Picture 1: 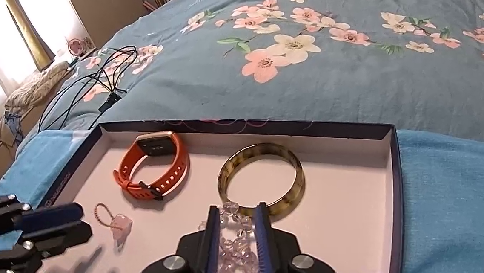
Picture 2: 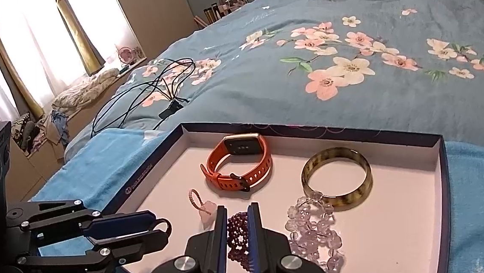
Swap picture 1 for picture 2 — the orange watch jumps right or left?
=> right
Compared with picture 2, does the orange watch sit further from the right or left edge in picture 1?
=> right
